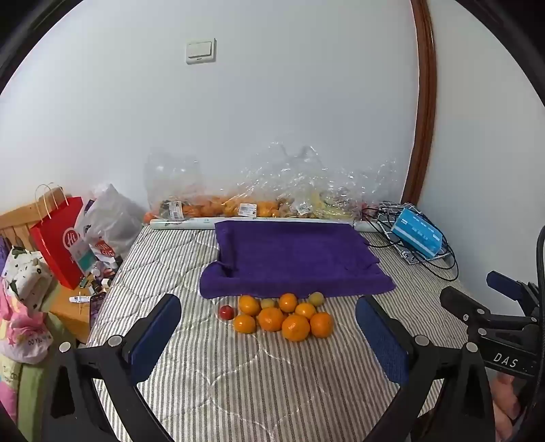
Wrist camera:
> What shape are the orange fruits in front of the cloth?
Round
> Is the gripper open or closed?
The gripper is open.
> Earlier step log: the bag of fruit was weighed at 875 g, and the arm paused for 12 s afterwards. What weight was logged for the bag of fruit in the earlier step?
875 g
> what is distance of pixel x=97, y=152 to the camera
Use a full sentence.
Along the camera's viewing axis, pixel x=97, y=152 is 50.7 cm out.
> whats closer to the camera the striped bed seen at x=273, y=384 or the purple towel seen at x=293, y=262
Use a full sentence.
Between the striped bed seen at x=273, y=384 and the purple towel seen at x=293, y=262, the one more in the foreground is the striped bed.
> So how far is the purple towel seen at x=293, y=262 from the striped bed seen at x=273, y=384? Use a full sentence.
In the real scene, the purple towel seen at x=293, y=262 and the striped bed seen at x=273, y=384 are separated by 26.7 cm, point to point.
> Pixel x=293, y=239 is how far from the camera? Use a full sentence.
Pixel x=293, y=239 sits 52.4 cm from the camera.
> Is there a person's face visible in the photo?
No, there is no face visible.
